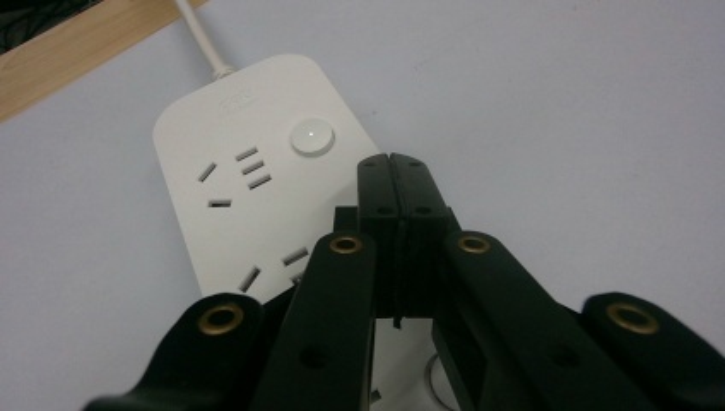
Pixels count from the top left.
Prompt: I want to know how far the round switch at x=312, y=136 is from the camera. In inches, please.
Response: Close to 4.8in.

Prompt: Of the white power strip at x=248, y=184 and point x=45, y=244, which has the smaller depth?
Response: The white power strip at x=248, y=184 is nearer the lens.

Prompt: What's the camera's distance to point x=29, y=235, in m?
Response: Estimated at 0.159m.

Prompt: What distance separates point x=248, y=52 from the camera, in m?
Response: That's 0.200m.

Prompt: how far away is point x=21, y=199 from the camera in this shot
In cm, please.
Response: 16.8cm.

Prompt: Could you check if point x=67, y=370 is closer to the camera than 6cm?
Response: Nope.

